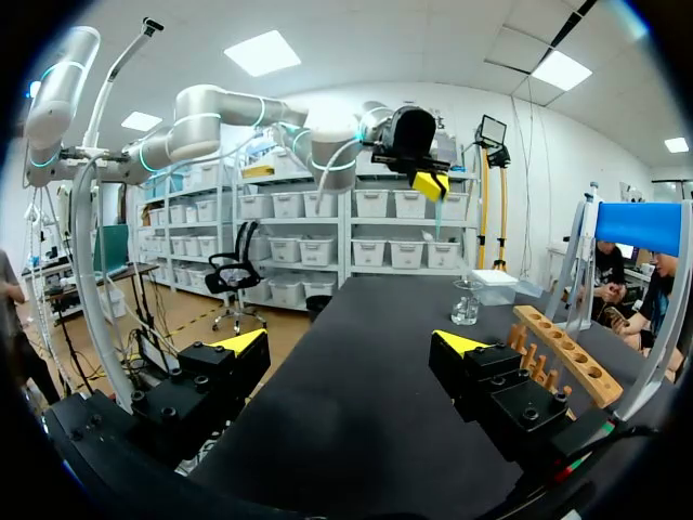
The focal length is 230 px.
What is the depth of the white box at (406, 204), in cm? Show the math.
True size ≈ 24.7 cm
Edges: (395, 204), (425, 204)
Size in pixels = 425 - 395 = 30 px
Depth = focal length · true size / size in pixels = 230 · 24.7 / 30 = 189.4 cm
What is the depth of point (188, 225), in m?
2.311
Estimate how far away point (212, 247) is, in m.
2.256
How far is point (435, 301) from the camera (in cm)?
55.8
